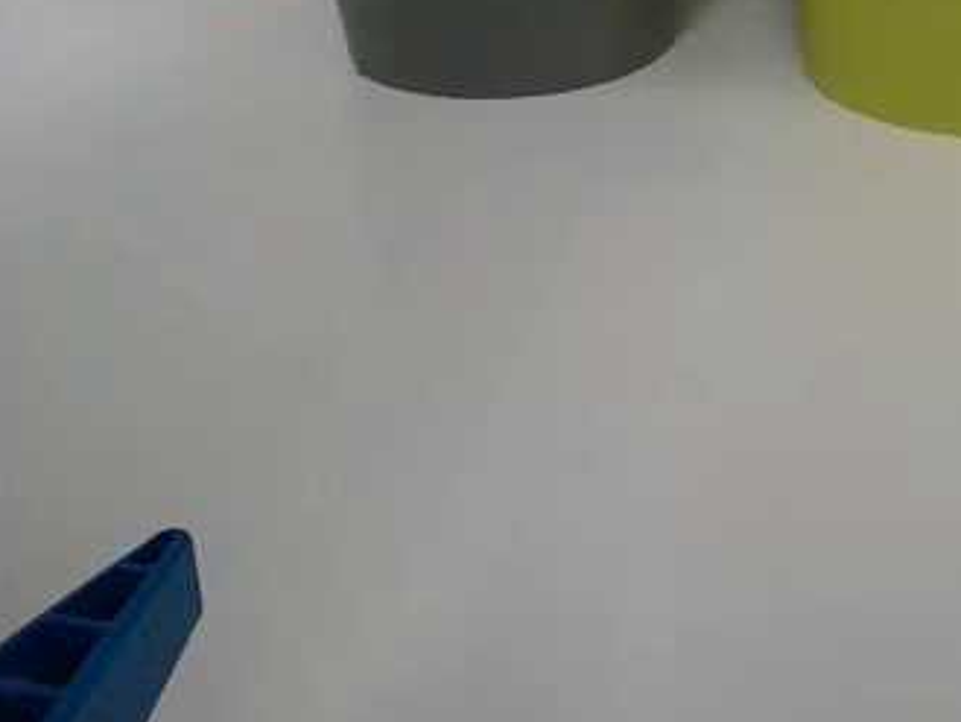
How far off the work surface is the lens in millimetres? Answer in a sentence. The lens's height over the work surface is 185mm.
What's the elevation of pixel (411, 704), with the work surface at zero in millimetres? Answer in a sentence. Pixel (411, 704) is 0mm above the work surface.
